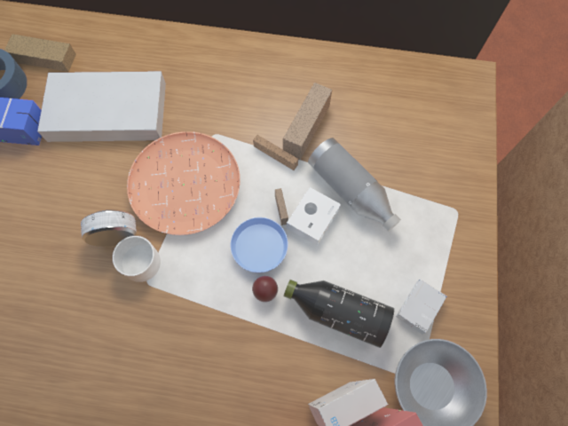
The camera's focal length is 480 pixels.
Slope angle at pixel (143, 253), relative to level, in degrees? 0
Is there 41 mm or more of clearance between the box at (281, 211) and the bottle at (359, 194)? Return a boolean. True
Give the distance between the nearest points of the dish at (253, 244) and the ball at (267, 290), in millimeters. 7
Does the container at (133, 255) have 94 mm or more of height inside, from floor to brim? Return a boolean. False
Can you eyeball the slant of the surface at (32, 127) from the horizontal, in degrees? 90
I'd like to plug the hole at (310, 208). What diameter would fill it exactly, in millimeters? 23
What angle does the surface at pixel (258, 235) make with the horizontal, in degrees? 0
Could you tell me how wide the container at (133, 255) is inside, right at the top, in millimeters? 63
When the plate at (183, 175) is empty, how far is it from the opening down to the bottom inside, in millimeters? 17
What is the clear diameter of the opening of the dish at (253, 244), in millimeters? 95
